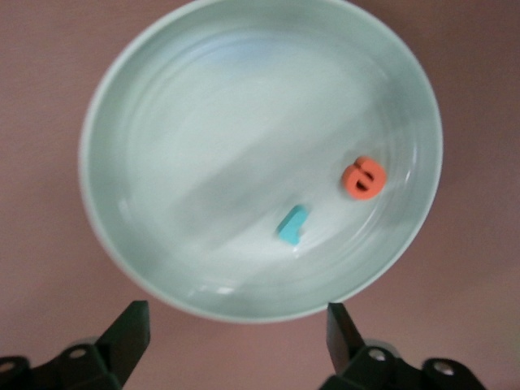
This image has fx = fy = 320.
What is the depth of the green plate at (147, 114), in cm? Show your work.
True size ≈ 19.4 cm
Opposite edges: (79, 161), (441, 161)
Size in the image = 441 − 79 = 362 px
Distance from the camera = focal length × true size ÷ size in the image = 320 × 19.4 ÷ 362 = 17.1 cm
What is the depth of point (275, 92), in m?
0.17
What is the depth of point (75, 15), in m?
0.15
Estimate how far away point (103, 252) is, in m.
0.22
